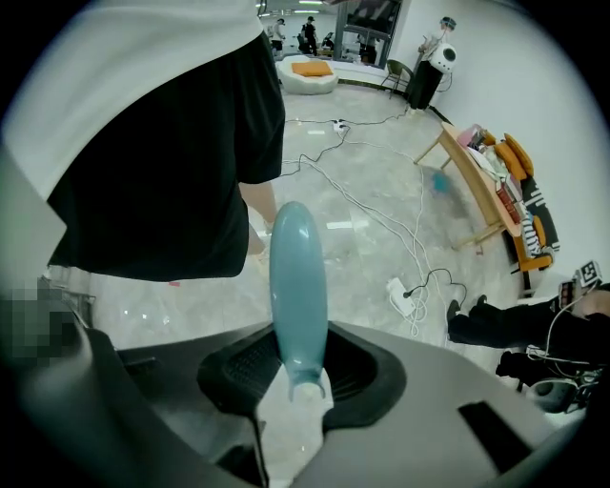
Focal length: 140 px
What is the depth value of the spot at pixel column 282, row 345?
8.4cm
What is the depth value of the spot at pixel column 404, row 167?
102.1cm
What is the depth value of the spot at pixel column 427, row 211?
89.2cm
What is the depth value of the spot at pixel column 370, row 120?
122.5cm
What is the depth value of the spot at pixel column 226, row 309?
71.1cm
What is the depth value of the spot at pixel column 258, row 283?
75.6cm
